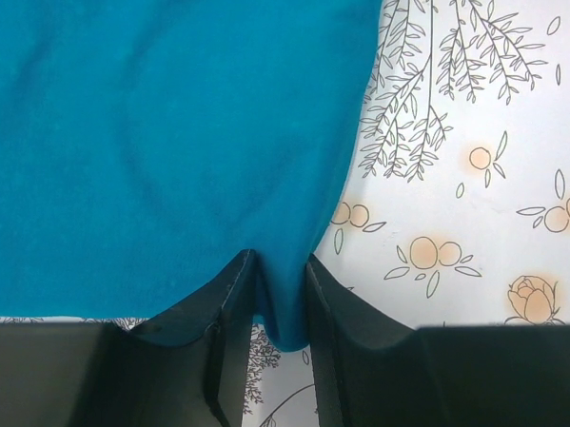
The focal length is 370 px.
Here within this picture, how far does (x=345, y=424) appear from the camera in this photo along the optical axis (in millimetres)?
67

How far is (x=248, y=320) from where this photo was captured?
0.13m

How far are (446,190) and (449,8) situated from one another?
0.07m

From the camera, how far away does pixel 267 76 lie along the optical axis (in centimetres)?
14.9

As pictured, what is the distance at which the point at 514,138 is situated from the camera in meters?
0.14

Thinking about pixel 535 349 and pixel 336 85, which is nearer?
pixel 535 349

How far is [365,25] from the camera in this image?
14.5cm

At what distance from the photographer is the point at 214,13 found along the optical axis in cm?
15.0

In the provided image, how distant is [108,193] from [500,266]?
160mm

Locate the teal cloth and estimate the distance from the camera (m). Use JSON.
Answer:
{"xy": [175, 145], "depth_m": 0.153}

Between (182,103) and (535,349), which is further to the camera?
(182,103)

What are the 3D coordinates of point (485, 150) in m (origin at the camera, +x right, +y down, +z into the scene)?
(0.078, -0.024, 0.145)

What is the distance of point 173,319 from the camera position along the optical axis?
0.08 m

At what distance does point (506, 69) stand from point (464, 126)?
27 mm

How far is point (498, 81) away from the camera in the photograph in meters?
0.14

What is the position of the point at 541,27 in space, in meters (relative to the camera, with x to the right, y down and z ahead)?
(0.099, -0.072, 0.143)

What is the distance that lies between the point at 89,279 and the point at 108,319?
0.02 metres

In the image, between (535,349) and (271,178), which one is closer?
(535,349)
